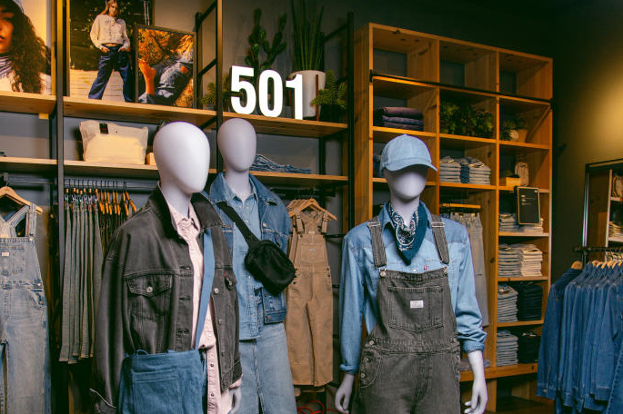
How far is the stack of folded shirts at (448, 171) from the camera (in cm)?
499.6
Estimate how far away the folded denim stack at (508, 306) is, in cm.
529.3
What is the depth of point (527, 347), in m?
5.344
